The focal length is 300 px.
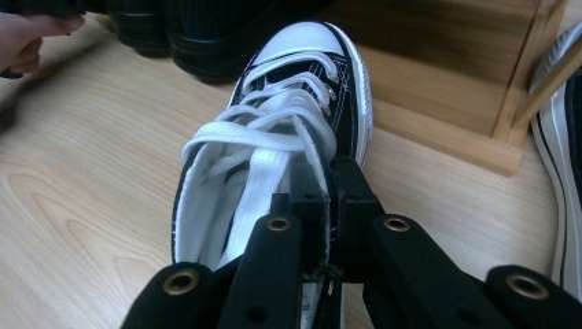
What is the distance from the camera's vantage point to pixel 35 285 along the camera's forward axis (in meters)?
0.21

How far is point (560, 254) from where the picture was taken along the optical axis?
17.1 cm

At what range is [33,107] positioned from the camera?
0.31 m

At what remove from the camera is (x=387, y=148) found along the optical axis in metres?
0.23

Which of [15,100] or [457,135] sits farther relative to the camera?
[15,100]

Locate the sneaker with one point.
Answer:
(288, 88)

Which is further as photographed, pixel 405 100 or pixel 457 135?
pixel 405 100

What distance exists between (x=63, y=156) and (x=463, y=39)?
0.39m

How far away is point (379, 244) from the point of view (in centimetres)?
6.7

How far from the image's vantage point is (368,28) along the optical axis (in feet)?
0.98

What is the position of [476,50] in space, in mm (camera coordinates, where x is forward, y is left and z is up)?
(266, -167, 103)

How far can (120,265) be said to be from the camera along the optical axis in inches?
8.44

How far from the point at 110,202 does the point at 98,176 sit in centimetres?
3.2

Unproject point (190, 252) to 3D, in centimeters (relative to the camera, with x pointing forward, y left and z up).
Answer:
(12.0, 4.1, -3.6)

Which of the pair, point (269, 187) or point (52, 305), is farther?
point (52, 305)

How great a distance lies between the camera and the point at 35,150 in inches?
11.11

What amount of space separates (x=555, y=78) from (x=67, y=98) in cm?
41.5

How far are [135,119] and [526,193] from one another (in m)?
0.33
